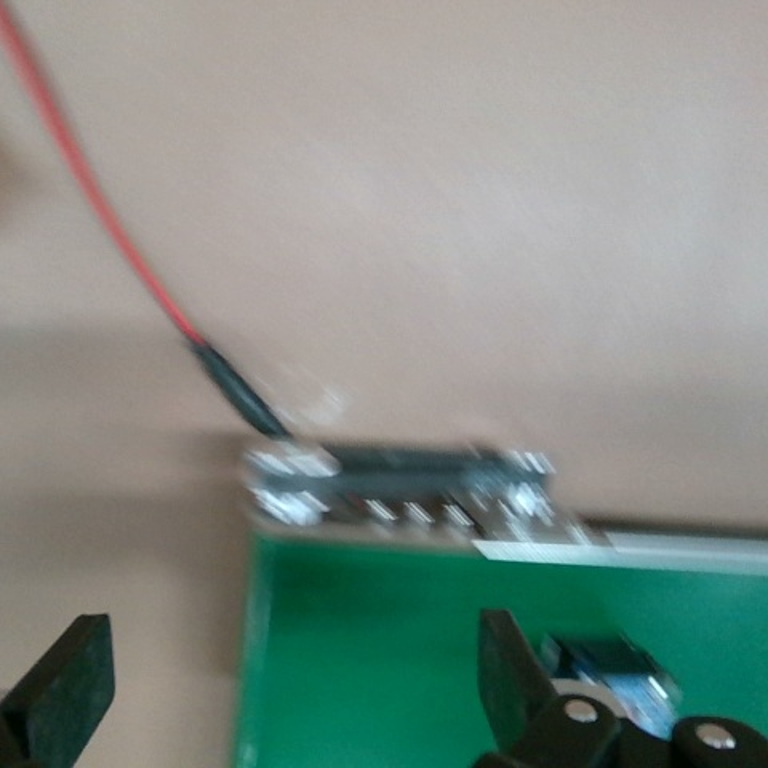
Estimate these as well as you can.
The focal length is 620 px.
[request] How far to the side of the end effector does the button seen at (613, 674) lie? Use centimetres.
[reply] 10.8 centimetres to the right.
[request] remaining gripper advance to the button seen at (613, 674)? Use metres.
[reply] 0.050 metres.
